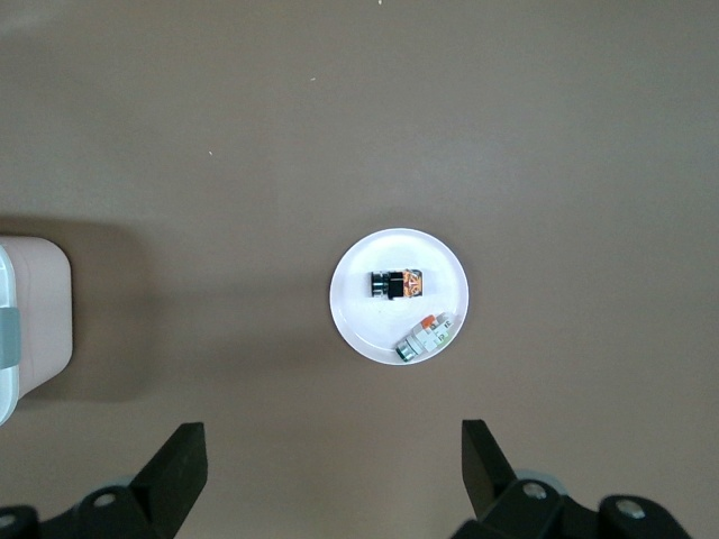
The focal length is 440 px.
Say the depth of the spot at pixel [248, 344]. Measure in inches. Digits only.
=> 23.9
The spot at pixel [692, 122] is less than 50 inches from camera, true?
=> yes
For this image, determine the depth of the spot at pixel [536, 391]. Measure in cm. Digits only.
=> 60.5
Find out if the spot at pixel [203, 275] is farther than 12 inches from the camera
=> yes
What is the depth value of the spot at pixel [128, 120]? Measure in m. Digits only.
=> 0.577
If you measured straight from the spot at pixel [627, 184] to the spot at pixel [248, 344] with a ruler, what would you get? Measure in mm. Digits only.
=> 555
